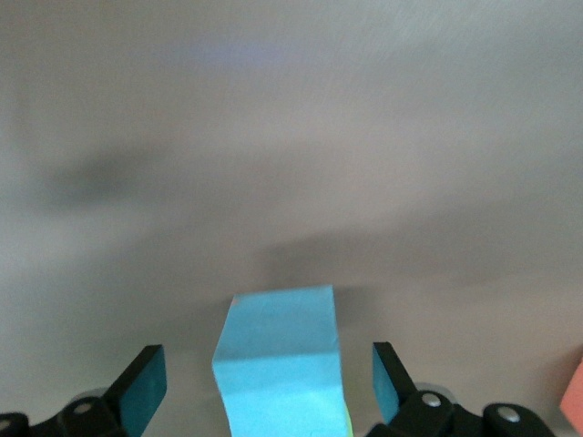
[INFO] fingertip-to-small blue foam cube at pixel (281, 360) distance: 2 centimetres
